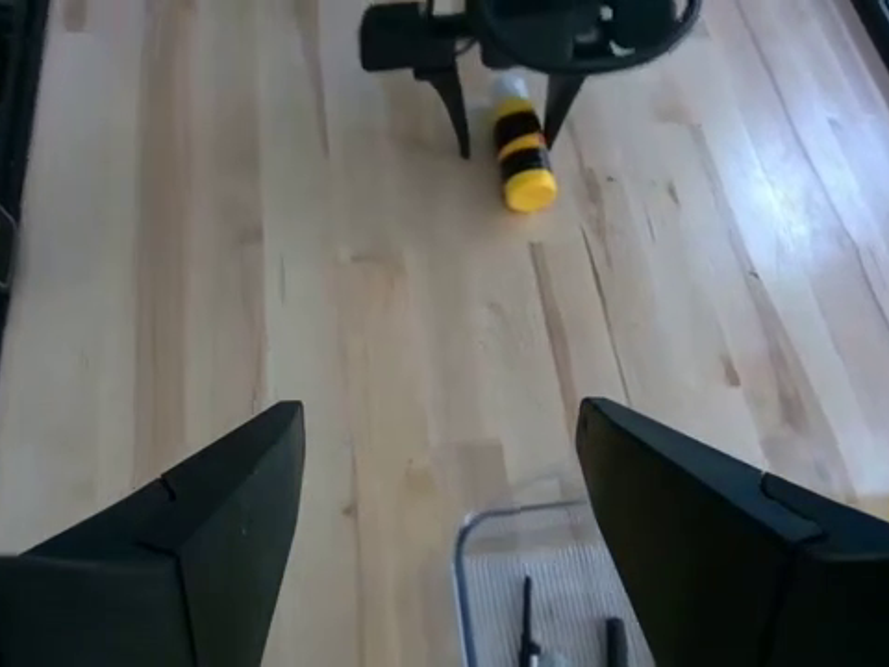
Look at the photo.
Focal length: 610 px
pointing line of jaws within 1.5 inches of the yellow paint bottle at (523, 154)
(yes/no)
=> No.
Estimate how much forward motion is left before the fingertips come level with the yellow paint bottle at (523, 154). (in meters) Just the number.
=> 0.325
